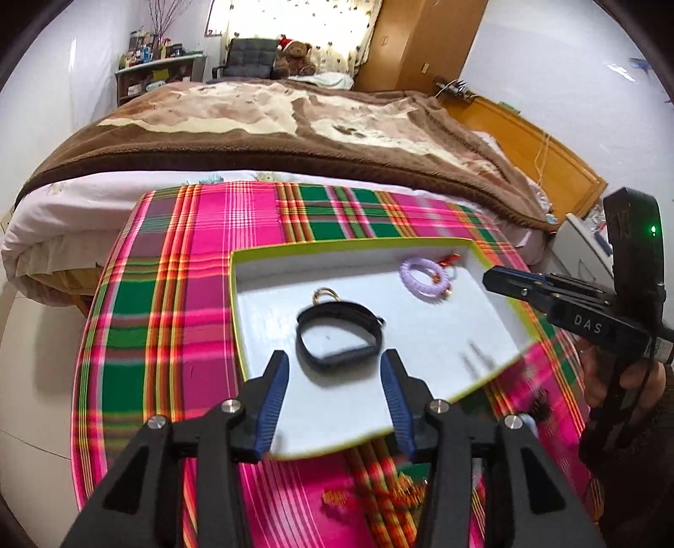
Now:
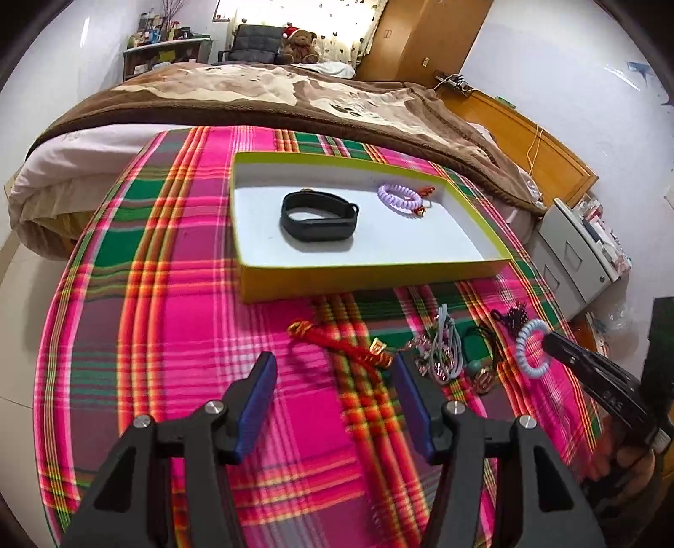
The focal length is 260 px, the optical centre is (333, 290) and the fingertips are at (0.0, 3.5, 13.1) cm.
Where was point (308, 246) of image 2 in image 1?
[330, 378]
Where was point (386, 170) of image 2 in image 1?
[408, 244]
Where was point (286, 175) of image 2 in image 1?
[296, 268]
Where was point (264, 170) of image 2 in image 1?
[270, 266]
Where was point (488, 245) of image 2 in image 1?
[517, 324]
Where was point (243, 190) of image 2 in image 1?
[247, 296]
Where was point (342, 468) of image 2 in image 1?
out of view
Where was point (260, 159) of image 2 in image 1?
[265, 254]
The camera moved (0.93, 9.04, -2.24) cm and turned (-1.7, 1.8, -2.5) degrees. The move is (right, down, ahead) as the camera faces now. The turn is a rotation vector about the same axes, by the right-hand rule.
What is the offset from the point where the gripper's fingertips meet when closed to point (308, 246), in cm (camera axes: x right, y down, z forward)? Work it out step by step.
Same point in image 1: (330, 378)
Lens distortion: small
With the camera's turn undone = (330, 378) rotated by (1.7, -1.8, 2.5) degrees = (318, 369)
Parallax in y = 369 - 246 = 123 px
Pixels from centre = 369 - 290 = 79 px
Depth = (focal length * move down - pixels from centre * move ahead) / parallax = (260 * 9.04 - 79 * (-2.24)) / 123 = (2350.4 - (-176.96)) / 123 = 2527.36 / 123 = 20.5 cm
Right of the camera = (x - centre x) * depth / focal length = (308 - 333) * 20.5 / 260 = -2.0 cm
Down from the camera = (y - centre y) * depth / focal length = (246 - 290) * 20.5 / 260 = -3.5 cm
From the fingertips = (right, down, depth) - fingertips = (-2.0, -3.5, 20.5) - (0.0, 3.5, 13.1) = (-2.0, -7.0, 7.4) cm
Between the fingers? no
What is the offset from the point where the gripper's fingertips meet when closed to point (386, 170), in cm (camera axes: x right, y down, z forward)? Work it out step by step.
Same point in image 1: (408, 244)
Lens distortion: too large to triangulate
Depth by eye: about 28.1 cm
Right of the camera: about 6.3 cm
Down from the camera: about -14.2 cm
From the fingertips = (right, down, depth) - fingertips = (6.3, -14.2, 28.1) - (0.0, 3.5, 13.1) = (6.3, -17.7, 15.0) cm
Between the fingers? no
